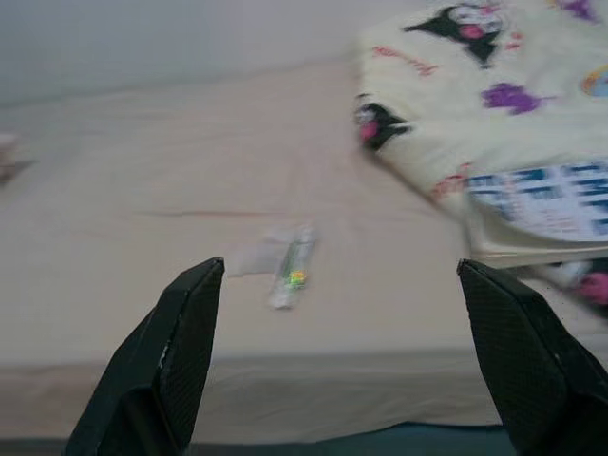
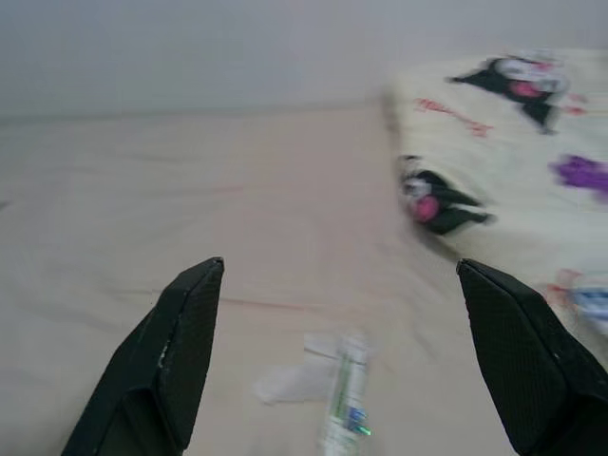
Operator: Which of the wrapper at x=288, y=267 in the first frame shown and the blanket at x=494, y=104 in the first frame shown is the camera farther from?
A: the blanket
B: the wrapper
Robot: A
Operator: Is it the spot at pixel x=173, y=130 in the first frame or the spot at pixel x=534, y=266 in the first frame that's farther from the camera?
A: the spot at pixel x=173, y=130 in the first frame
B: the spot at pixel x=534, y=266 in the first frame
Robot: A
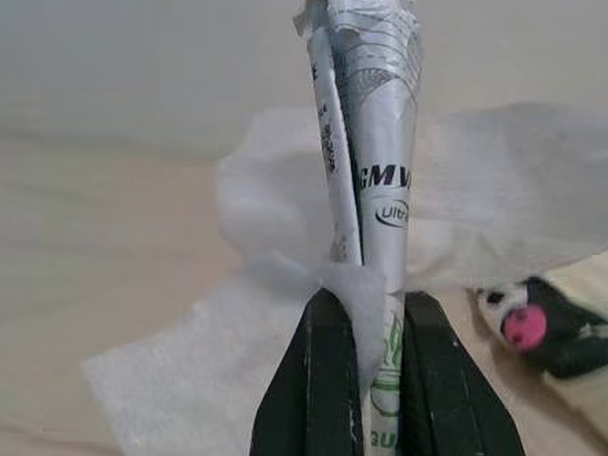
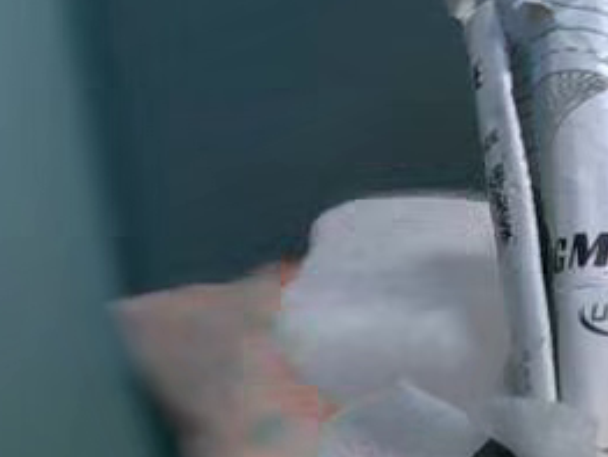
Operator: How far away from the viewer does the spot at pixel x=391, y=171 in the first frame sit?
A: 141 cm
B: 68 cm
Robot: B
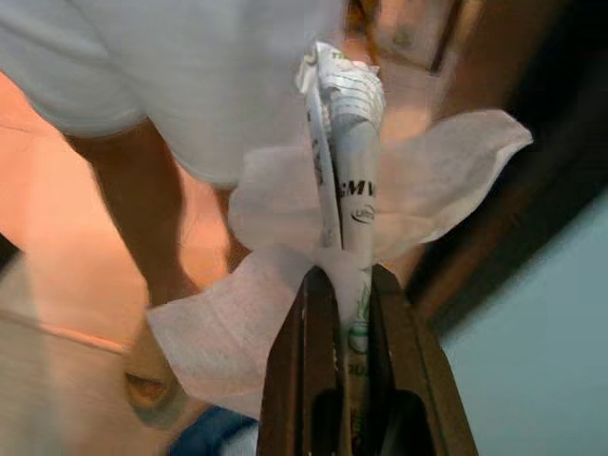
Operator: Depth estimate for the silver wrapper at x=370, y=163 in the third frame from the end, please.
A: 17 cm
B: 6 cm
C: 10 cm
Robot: C
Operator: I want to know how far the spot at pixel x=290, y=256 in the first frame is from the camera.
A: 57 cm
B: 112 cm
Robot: A
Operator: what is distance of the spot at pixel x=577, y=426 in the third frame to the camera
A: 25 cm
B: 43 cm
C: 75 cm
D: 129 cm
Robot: B
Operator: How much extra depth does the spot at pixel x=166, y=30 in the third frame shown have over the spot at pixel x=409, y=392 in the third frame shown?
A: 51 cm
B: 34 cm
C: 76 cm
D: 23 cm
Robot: C
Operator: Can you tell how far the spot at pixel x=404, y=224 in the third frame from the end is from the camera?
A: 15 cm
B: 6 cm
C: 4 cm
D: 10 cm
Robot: D
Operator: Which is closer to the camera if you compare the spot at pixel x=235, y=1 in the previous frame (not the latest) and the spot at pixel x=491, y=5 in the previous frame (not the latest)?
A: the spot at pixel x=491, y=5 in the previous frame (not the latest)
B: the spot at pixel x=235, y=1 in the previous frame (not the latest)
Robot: A
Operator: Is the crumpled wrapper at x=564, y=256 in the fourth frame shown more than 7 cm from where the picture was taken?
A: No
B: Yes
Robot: B
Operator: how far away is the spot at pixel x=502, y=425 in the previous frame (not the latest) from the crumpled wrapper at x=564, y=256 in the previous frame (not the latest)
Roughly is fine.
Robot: 2 cm.
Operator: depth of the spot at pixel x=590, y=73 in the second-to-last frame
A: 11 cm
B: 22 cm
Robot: A
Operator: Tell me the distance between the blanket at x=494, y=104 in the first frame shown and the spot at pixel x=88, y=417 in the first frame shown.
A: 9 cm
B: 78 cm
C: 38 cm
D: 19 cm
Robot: B
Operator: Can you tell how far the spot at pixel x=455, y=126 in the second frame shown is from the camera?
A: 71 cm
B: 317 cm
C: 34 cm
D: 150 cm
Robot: A
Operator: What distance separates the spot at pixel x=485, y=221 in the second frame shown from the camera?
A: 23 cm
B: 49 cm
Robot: B
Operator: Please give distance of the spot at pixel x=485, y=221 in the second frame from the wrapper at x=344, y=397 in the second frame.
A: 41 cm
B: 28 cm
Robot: B
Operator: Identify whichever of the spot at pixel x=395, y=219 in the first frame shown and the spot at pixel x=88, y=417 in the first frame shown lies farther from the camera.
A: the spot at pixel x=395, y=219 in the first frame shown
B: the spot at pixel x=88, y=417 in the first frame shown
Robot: A
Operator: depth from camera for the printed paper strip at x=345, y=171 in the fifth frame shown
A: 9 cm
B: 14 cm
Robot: A
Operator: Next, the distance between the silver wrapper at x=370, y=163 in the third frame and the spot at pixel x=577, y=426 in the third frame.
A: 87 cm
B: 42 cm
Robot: B
